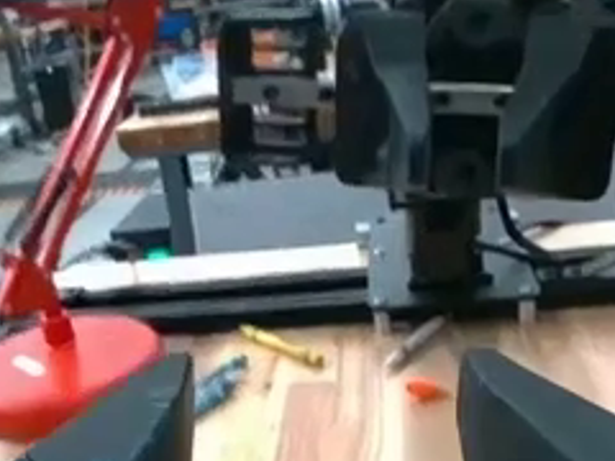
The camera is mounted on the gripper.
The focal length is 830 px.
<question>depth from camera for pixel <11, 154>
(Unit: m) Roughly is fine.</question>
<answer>5.83 metres</answer>
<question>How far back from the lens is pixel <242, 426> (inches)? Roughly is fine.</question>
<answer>21 inches</answer>
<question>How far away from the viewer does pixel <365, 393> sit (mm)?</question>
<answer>556 millimetres</answer>
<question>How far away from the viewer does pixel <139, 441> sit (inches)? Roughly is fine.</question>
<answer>3 inches</answer>
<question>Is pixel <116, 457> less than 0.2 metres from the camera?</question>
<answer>yes</answer>
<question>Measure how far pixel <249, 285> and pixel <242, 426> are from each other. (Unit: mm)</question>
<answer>206 millimetres</answer>
